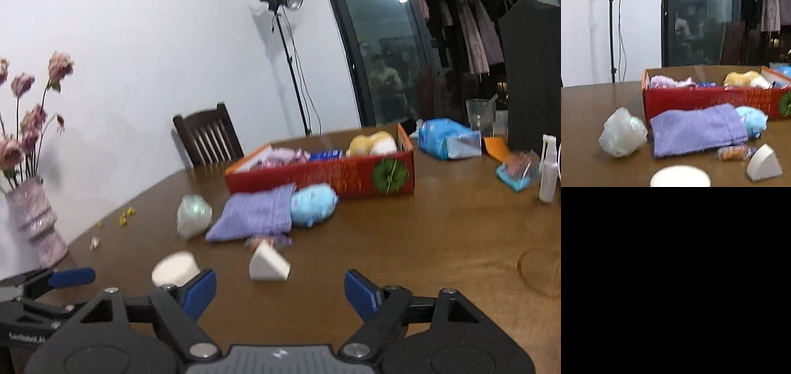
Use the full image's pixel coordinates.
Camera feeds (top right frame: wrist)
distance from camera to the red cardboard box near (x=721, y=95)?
43 cm

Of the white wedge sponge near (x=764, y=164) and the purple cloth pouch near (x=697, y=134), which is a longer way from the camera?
the purple cloth pouch

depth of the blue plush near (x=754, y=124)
37 cm

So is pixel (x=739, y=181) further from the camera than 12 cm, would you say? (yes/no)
yes

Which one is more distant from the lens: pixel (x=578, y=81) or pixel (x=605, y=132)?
pixel (x=578, y=81)

